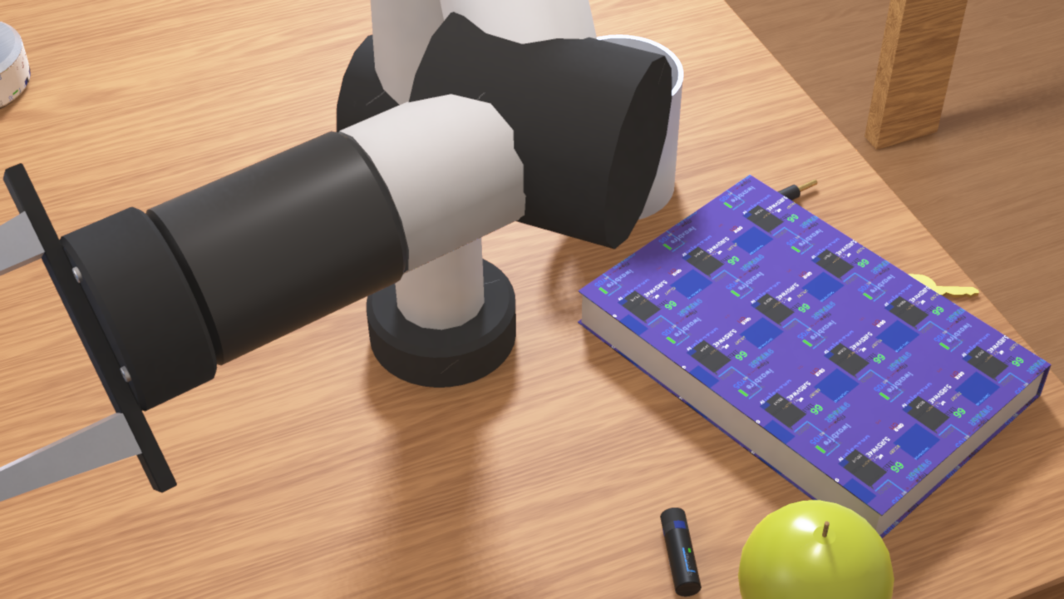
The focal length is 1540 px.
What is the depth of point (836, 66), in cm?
271.6
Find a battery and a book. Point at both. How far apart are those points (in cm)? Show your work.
Battery: pixel (680, 551), depth ≈ 83.5 cm
Book: pixel (813, 352), depth ≈ 91.8 cm
Offset in the image plane ≈ 13.7 cm
Depth offset = 91.8 - 83.5 = 8.3 cm
Straight-line distance = √(offset in the image plane² + depth offset²) = √(13.7² + 8.3²) = 16.0 cm
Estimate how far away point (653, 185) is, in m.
1.028
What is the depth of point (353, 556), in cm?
85.1
